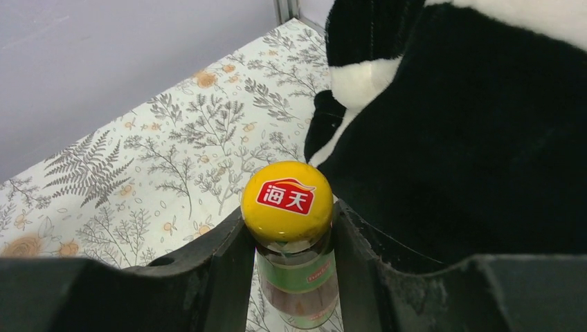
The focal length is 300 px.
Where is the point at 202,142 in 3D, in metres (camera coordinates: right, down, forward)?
(-0.117, -0.034, 0.374)

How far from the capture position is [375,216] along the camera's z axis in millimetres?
195

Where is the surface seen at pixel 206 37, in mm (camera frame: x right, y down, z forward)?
(-143, -210, 473)

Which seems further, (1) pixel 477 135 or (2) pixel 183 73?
(2) pixel 183 73

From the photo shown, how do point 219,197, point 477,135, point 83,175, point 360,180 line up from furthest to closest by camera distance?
point 83,175, point 219,197, point 360,180, point 477,135

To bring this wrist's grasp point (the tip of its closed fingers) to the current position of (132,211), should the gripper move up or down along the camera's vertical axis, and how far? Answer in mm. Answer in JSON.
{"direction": "down", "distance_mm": 28}

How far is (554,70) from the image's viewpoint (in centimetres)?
10.1

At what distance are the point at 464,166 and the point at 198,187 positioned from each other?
0.911 ft

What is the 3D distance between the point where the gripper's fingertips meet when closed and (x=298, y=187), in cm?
4.1

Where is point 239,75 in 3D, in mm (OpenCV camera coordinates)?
(-82, -136, 434)

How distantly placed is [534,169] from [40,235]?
1.426ft

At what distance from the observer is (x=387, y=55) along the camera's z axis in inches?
9.00

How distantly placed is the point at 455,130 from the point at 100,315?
13.8cm

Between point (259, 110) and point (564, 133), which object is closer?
point (564, 133)

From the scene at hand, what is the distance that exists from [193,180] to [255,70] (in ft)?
0.628

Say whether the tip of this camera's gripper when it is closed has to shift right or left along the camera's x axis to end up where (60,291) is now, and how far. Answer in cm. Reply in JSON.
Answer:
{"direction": "left", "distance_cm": 2.5}

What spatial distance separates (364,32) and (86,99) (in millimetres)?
390

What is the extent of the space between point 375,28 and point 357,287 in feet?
0.705

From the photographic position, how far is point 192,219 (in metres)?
0.317

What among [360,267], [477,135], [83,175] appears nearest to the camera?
[360,267]

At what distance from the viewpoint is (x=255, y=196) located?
0.362ft

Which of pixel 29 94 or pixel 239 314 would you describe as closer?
pixel 239 314

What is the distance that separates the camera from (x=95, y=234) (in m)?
0.319

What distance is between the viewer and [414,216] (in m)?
0.163

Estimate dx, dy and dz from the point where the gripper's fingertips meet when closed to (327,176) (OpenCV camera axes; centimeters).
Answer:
(2.5, -1.3, 8.8)

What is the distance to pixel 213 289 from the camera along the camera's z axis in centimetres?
6.9

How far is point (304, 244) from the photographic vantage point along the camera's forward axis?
11.2 cm
